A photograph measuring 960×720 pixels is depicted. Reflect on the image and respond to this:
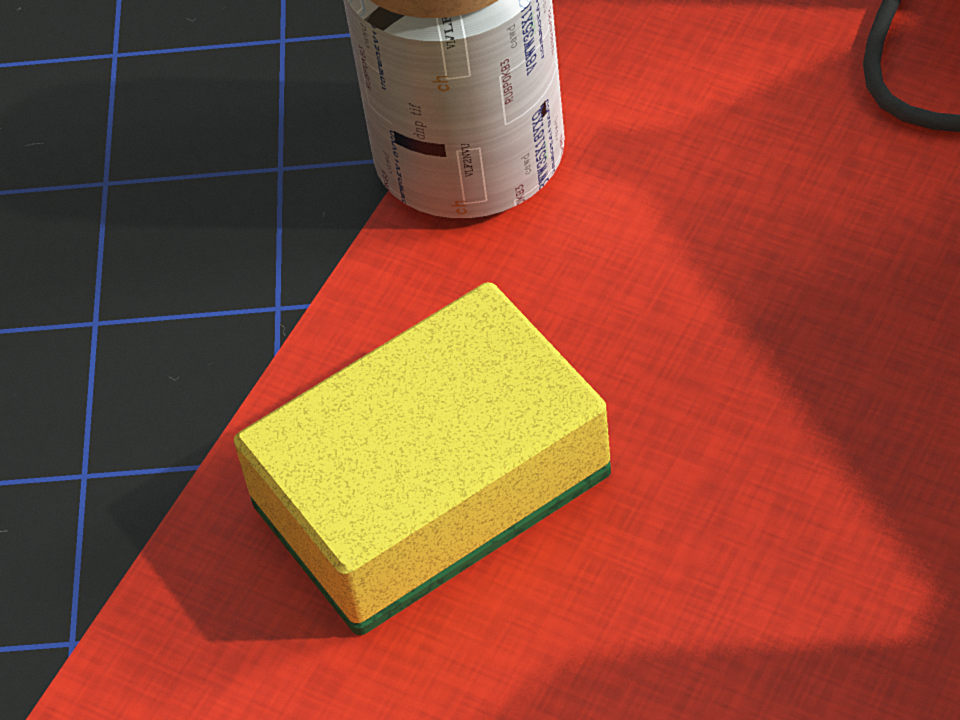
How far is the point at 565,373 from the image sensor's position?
0.722 meters

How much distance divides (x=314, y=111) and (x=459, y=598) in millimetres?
202

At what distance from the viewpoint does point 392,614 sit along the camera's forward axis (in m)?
0.719

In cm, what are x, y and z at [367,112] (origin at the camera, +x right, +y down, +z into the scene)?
(-3.6, -7.9, 78.9)

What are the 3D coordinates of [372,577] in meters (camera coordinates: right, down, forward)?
(-0.030, 0.061, 0.699)

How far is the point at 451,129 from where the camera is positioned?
766 millimetres

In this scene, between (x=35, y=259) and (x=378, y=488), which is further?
(x=35, y=259)

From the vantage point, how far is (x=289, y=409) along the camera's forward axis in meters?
0.723

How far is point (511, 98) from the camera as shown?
76.3 centimetres

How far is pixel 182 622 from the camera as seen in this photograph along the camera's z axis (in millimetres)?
726

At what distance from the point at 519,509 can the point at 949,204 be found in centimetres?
18.2

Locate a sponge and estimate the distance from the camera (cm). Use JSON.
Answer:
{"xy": [425, 456], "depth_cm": 70.9}

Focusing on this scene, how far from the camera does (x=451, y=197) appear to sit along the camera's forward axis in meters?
0.793

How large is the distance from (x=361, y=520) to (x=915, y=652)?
16.1 centimetres

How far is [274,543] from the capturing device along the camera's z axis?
2.428ft

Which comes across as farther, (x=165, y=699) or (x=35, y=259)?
(x=35, y=259)

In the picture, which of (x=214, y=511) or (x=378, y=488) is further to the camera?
(x=214, y=511)

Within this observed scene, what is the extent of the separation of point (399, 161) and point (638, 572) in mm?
159
